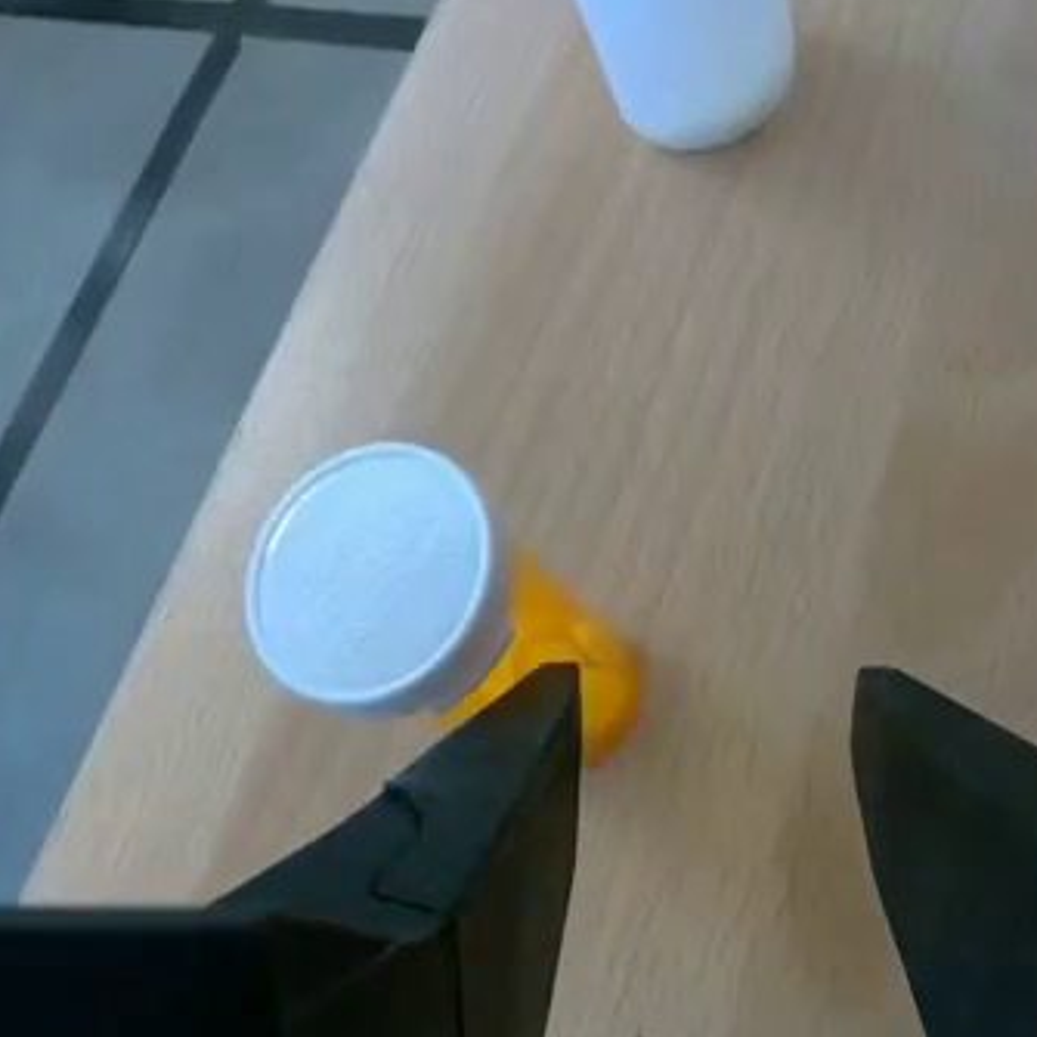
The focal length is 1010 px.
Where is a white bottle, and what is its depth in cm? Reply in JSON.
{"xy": [685, 51], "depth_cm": 15.7}
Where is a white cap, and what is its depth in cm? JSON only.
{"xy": [391, 595], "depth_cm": 9.2}
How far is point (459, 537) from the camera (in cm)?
9.2
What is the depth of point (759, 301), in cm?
16.1
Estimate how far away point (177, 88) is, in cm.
177.9
